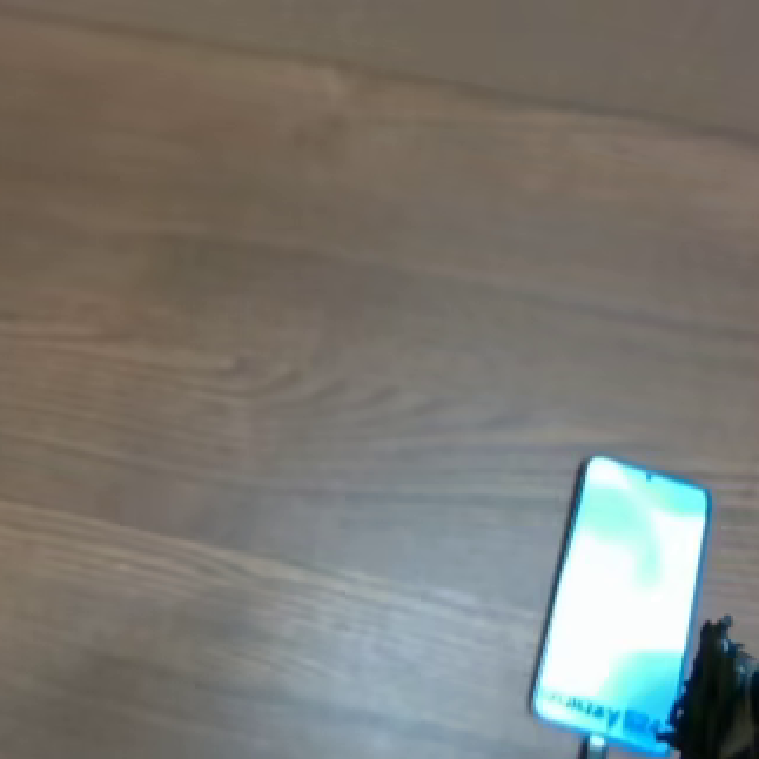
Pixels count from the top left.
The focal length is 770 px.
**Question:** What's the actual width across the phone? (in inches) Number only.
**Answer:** 3.0

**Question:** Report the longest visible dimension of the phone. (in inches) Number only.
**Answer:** 6.1

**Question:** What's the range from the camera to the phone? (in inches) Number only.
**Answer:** 16.3

